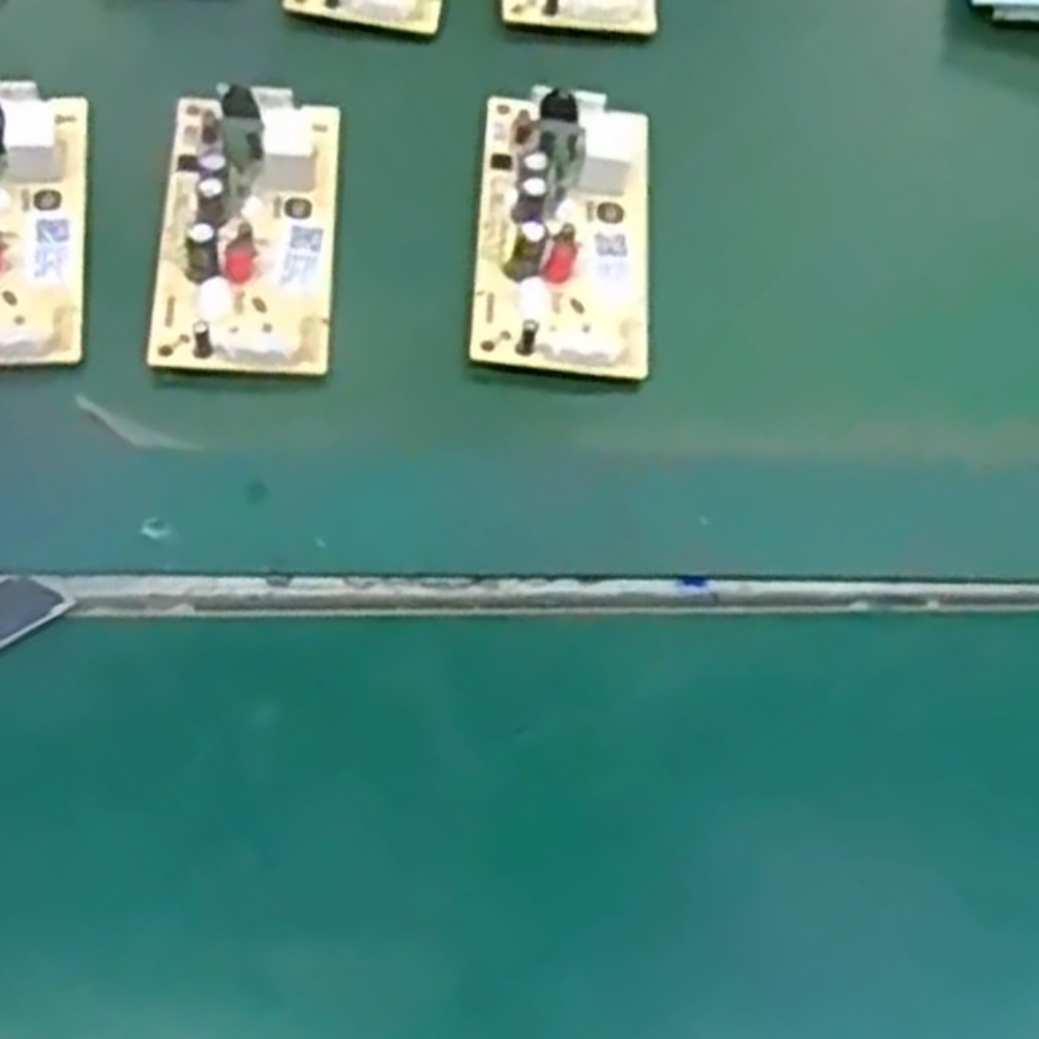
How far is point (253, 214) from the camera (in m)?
0.41
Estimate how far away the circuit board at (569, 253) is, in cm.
42.0
